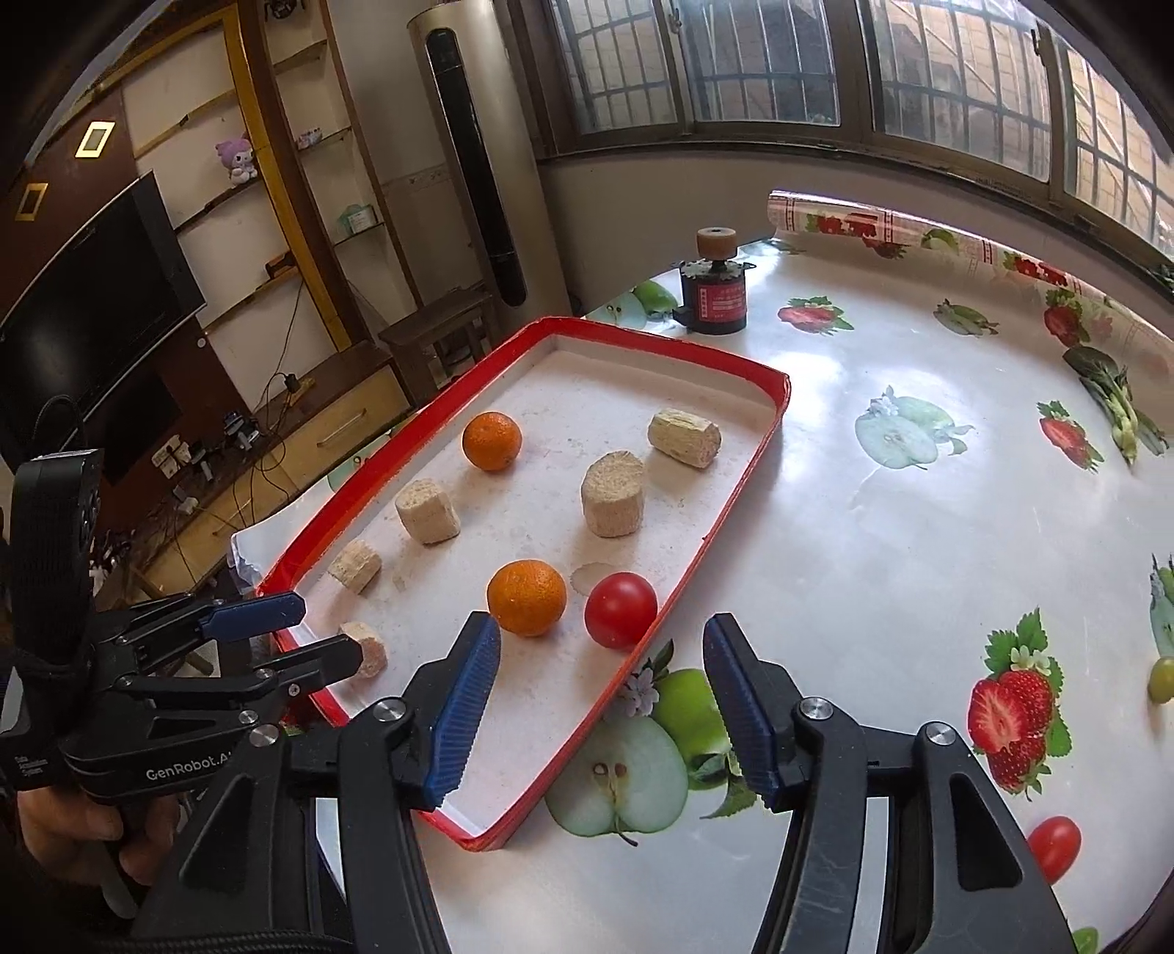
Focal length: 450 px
Does the red tomato seen at 621,604 fit in 0.06m of space side to side?
Yes.

As seen in the photo, which lies farther from the camera: the tray or the red tomato seen at 621,604?
The tray.

What depth would a depth sensor at the camera report for the orange seen at 527,591? [meters]
0.184m.

